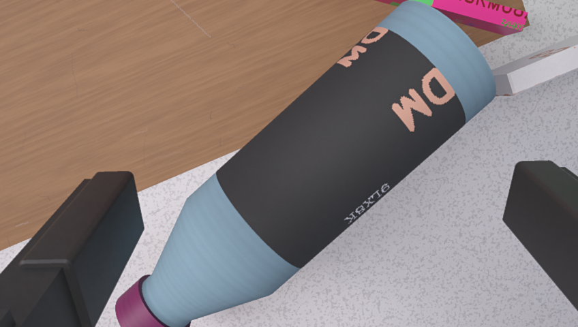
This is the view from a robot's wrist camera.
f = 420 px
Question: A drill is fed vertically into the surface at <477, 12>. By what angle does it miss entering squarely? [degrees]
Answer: Around 0°

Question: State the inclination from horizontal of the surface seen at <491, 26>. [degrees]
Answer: Around 89°

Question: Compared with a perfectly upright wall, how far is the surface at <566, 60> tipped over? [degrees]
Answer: Around 90°

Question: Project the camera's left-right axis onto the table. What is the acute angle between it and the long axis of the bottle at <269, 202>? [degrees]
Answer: Around 42°

